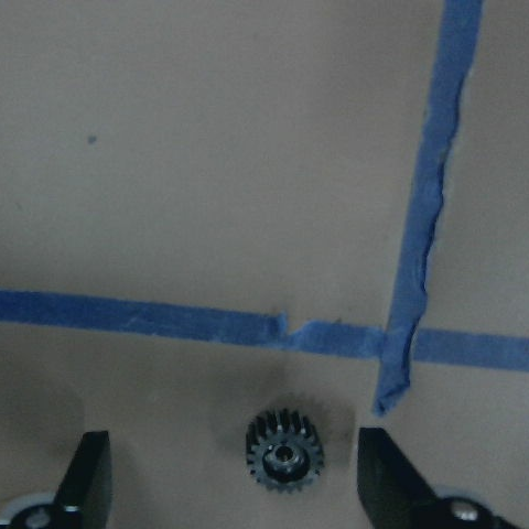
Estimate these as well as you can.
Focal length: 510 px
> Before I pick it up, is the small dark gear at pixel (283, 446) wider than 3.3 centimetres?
no
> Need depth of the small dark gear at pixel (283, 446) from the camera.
approx. 14.7 centimetres
